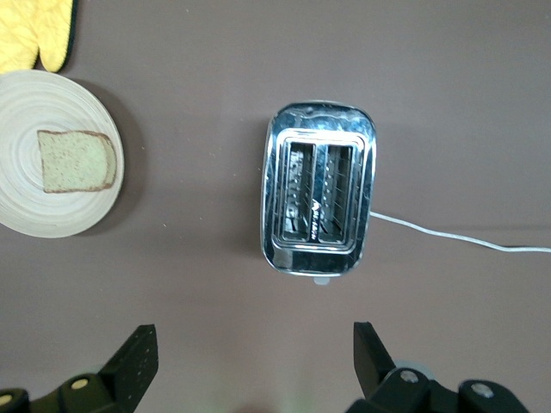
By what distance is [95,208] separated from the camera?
0.63m

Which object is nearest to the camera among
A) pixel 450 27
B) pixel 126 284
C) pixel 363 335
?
pixel 363 335

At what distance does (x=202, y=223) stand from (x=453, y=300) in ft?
1.76

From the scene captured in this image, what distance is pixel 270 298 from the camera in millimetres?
686

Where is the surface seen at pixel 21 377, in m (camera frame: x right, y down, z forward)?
(-0.557, 0.369, 0.719)

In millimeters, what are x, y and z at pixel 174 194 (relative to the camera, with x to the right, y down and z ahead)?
(-202, -27, 653)

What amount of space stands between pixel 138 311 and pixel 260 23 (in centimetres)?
61.5

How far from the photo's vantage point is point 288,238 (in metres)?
0.49

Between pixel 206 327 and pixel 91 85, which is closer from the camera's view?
pixel 91 85

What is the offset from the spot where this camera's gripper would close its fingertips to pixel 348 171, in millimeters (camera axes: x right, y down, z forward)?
(115, -113, 326)

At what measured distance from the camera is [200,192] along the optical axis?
2.137 feet

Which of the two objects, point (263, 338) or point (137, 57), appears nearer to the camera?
point (137, 57)

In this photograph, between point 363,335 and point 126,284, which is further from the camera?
point 126,284

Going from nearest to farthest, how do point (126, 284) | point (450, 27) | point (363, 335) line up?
point (363, 335) → point (450, 27) → point (126, 284)

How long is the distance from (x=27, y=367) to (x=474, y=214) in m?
0.99

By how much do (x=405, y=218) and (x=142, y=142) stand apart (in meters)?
0.53

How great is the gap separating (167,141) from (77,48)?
233 millimetres

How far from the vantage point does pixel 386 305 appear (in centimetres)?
68.7

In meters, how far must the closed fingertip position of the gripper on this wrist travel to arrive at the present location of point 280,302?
0.54

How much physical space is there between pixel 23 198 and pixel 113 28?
365 millimetres

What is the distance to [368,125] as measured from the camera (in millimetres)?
453

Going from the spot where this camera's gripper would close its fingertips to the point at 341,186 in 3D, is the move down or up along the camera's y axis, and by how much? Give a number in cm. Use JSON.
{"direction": "up", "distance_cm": 9.4}

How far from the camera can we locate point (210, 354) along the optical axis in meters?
0.71

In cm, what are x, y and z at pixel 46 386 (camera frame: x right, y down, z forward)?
(-50.5, 39.2, 72.3)

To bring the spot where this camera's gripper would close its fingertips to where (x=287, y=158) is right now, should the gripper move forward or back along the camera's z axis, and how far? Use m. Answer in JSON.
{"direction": "forward", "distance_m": 0.300}

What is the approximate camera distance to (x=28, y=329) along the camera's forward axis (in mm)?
701

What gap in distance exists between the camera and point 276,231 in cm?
48.3
